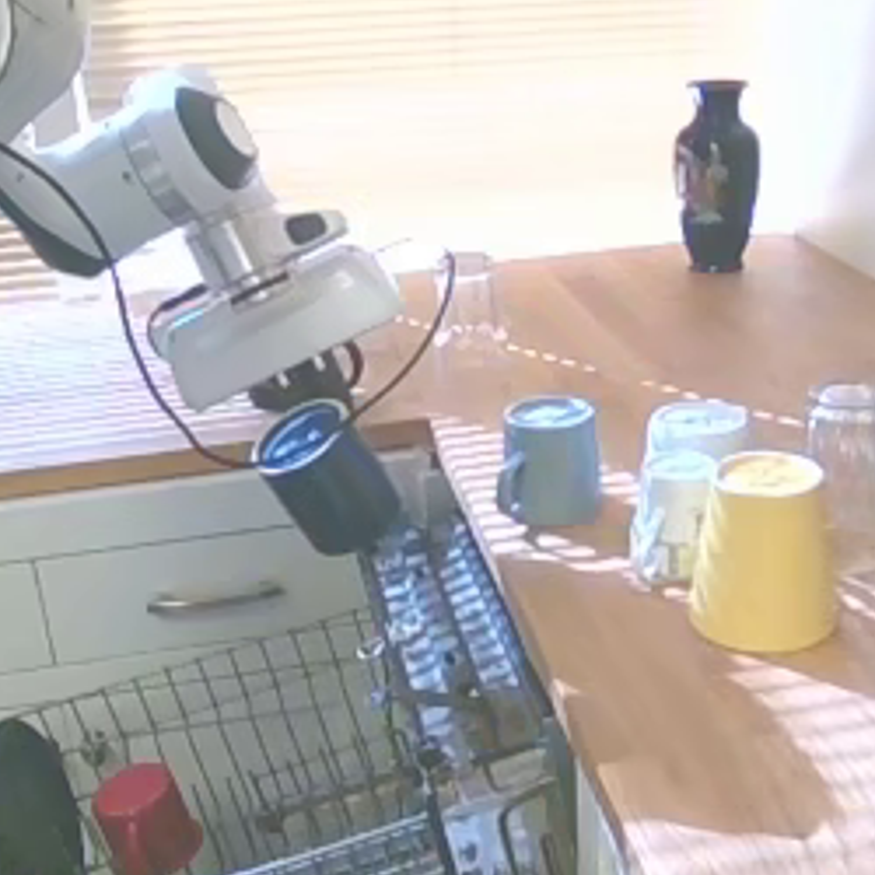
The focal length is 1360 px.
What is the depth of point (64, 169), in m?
0.99
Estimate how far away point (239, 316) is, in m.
1.11
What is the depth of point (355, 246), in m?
1.09
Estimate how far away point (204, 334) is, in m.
1.12
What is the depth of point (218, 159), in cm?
99.2
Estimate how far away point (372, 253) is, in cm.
109.2
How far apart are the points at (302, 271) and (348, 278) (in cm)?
3.7
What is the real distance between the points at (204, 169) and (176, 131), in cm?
3.3
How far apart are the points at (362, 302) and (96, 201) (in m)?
0.22
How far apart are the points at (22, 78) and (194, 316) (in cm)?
34.4
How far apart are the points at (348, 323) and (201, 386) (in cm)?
13.3
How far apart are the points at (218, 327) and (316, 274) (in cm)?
9.2
